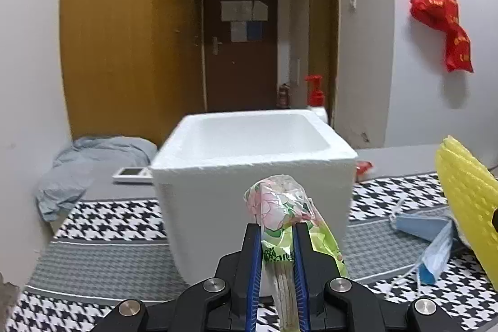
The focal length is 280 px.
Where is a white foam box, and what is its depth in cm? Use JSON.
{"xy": [269, 137], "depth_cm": 37.4}
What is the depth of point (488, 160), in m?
1.765
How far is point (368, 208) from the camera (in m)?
0.443
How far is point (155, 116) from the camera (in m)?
1.389
